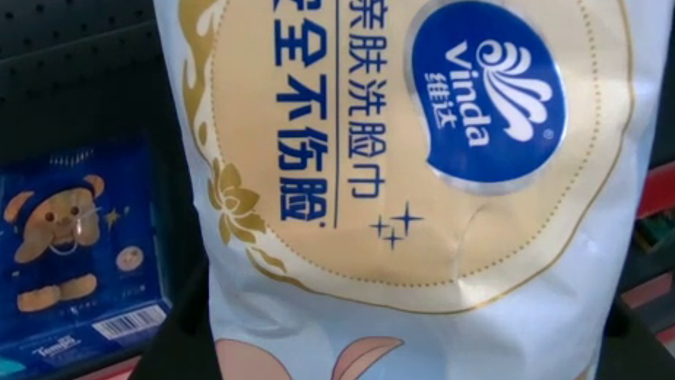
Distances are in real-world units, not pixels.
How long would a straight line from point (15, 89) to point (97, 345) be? 30.9 cm.
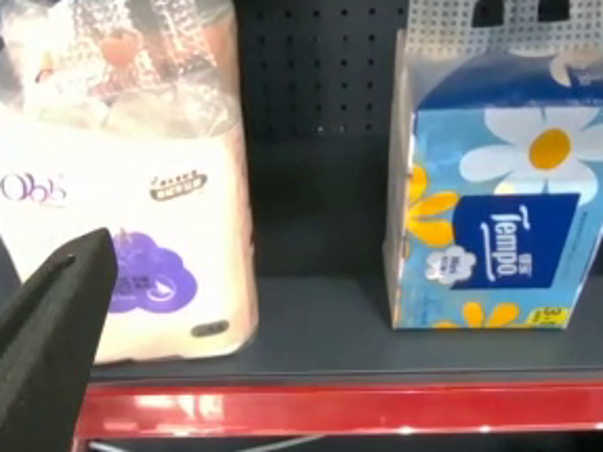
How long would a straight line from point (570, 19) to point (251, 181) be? 33.0 cm.
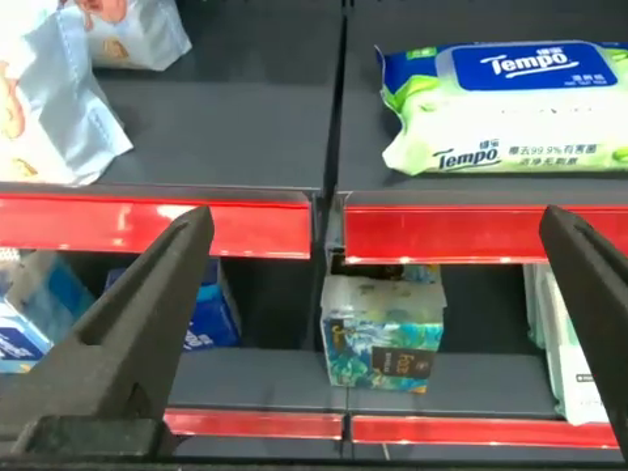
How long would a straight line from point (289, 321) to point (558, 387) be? 39.6 cm.
